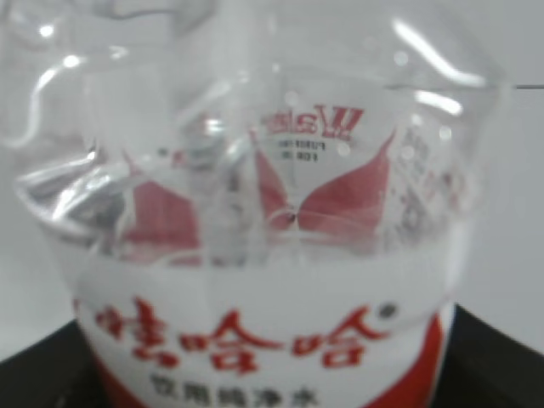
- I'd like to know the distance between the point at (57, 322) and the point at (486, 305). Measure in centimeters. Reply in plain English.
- I'd say 27.3 centimeters.
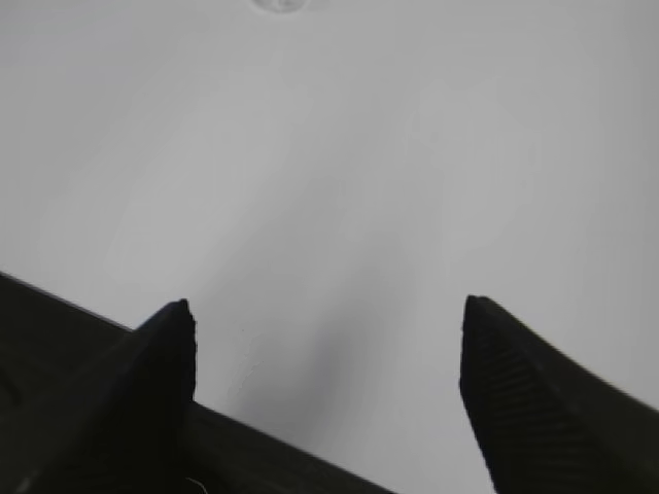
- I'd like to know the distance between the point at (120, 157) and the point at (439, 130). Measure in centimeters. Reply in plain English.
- I'd say 27.9 centimeters.
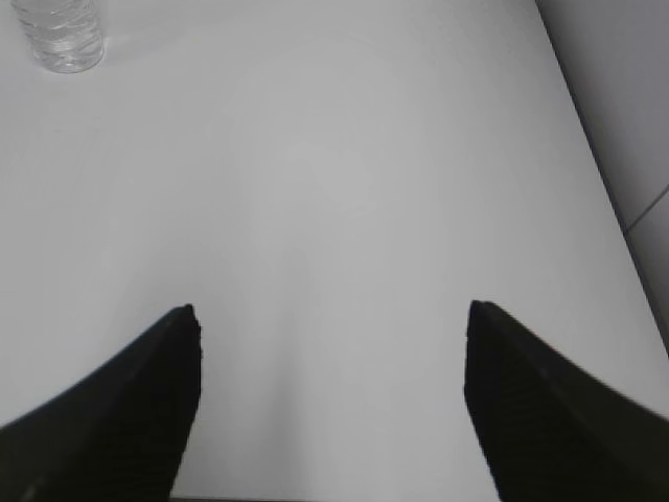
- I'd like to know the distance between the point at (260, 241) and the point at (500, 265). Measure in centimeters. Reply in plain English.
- I'd say 20.0 centimeters.
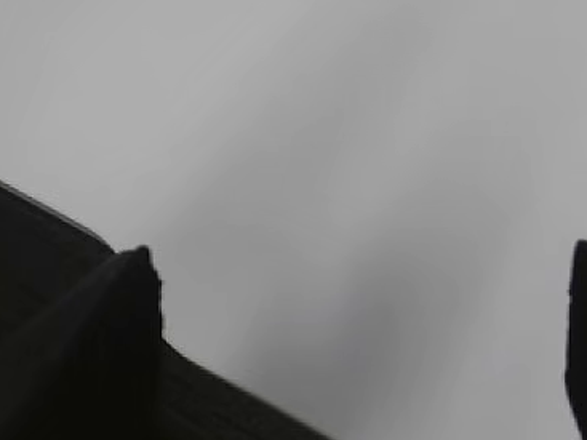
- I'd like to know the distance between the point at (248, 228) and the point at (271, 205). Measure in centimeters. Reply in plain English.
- I'd say 1.4 centimeters.
